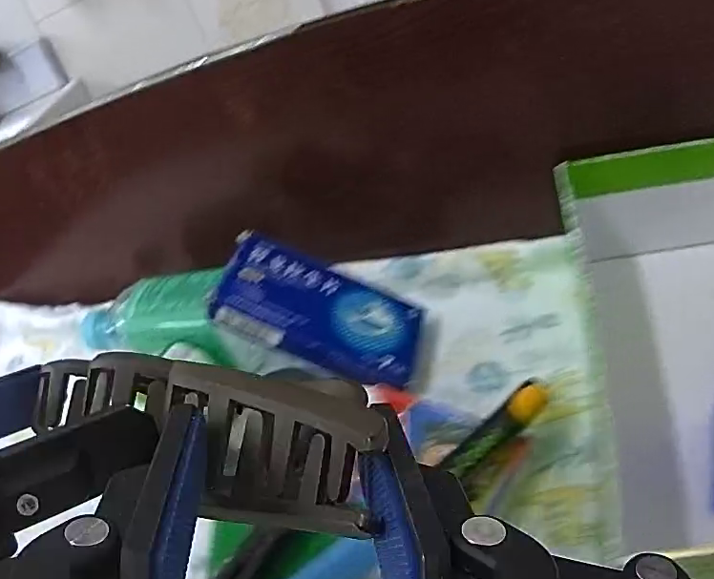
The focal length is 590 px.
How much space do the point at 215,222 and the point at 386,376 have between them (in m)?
0.149

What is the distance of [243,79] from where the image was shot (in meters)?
0.289

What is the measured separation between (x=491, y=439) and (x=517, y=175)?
0.142 metres

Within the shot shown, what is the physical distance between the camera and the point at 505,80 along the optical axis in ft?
0.873

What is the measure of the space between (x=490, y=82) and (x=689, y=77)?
0.104 meters

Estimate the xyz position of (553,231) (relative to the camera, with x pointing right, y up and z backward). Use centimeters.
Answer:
(11.0, 3.1, -31.4)

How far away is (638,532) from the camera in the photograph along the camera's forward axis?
201 millimetres

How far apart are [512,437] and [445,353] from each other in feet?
0.275

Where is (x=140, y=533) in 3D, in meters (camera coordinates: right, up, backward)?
(-0.030, -0.035, -0.075)

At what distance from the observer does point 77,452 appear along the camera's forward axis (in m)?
0.101

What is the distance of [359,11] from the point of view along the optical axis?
0.843 feet

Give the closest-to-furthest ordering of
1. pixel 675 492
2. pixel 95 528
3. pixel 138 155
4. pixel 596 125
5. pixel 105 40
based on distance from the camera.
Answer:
pixel 95 528, pixel 675 492, pixel 596 125, pixel 138 155, pixel 105 40

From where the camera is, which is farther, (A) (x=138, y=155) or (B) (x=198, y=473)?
(A) (x=138, y=155)

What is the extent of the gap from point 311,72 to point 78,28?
710mm

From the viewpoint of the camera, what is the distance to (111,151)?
0.332m

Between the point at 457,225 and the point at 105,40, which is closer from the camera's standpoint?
the point at 457,225

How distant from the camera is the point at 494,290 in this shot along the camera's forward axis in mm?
328

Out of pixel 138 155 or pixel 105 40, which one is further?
pixel 105 40

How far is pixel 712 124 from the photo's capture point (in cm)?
25.5

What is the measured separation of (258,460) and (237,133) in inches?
9.26

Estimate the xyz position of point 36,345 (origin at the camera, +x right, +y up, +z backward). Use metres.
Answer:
(-0.266, -0.050, -0.441)

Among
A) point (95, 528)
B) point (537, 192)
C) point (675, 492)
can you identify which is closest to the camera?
point (95, 528)

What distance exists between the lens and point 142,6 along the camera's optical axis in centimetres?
75.2
